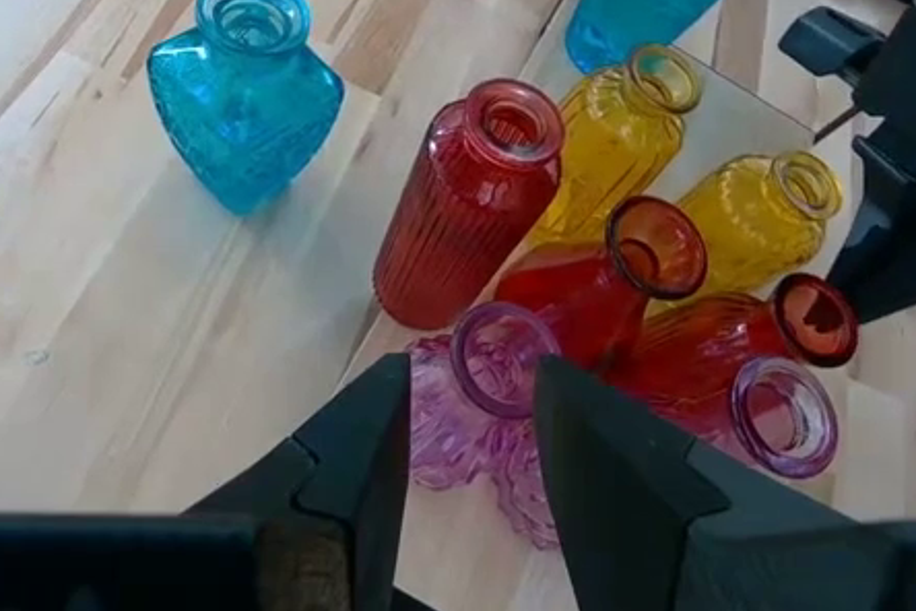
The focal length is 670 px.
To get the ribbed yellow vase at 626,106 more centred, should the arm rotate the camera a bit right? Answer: yes
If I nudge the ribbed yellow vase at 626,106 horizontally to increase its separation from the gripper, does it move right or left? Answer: right
